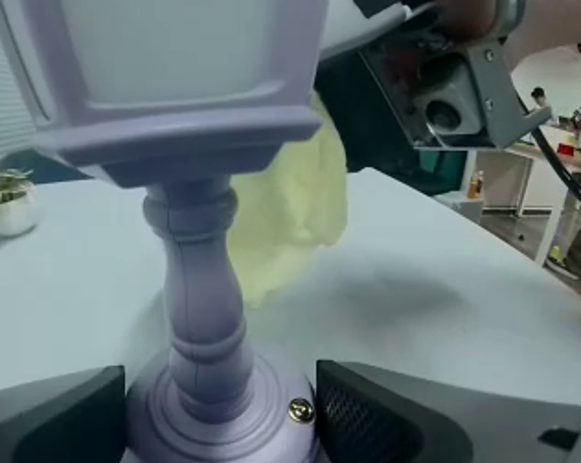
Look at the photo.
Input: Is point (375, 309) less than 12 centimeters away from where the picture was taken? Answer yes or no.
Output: No
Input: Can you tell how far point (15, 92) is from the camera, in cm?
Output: 59.3 centimeters
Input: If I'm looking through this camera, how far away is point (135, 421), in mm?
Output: 69 millimeters
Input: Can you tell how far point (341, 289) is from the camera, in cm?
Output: 19.4 centimeters
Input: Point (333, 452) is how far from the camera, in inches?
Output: 3.1 inches
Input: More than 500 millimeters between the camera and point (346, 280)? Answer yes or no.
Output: No
